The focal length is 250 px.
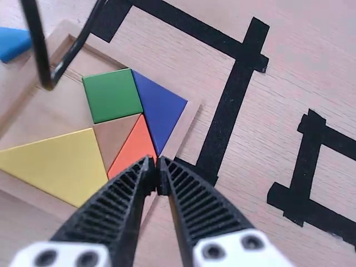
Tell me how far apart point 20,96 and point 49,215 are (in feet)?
0.27

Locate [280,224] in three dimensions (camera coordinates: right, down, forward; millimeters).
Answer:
(81, 72, 193)

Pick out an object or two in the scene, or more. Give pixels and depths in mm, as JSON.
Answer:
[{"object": "dark blue triangle", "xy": [158, 108], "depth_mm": 188}, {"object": "tan wedge", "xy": [114, 139], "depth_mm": 174}]

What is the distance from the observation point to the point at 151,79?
195 millimetres

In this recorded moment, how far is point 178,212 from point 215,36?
17.7 cm

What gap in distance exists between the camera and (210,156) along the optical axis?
19.5 centimetres

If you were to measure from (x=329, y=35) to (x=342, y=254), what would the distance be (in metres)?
0.20

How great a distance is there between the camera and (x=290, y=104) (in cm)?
22.4

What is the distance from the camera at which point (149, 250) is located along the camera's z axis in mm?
169

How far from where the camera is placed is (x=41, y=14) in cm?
19.4

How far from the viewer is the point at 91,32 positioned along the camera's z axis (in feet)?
0.63

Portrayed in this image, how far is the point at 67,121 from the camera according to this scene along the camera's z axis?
17.6 cm

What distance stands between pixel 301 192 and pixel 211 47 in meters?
0.14

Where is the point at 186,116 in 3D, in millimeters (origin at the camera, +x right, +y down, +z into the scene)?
(9, -11, 196)

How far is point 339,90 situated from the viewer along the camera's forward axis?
0.24 metres

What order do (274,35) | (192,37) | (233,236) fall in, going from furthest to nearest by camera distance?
(274,35), (192,37), (233,236)

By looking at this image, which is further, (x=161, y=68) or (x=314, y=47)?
(x=314, y=47)

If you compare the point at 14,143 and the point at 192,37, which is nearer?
the point at 14,143
